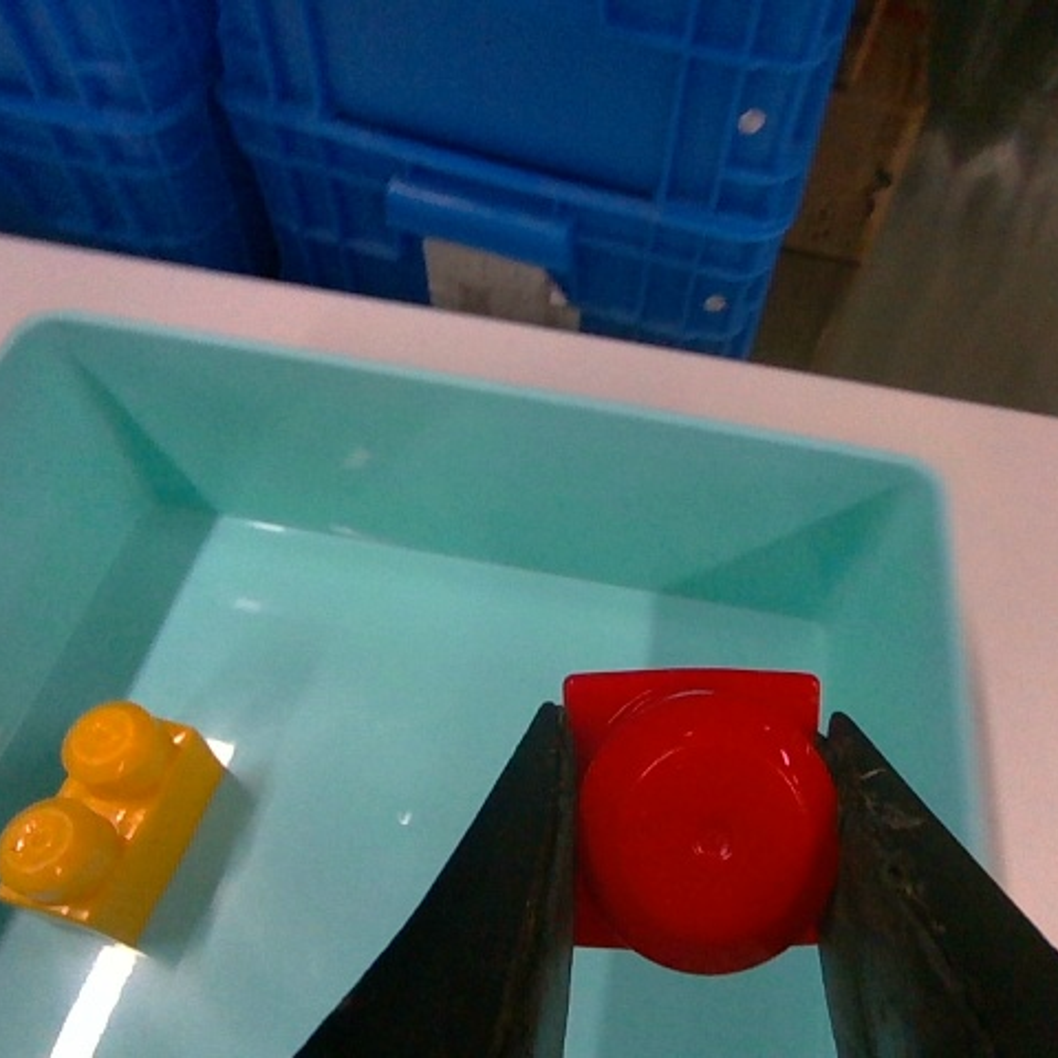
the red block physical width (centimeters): 2.5
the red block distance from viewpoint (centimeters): 8.3
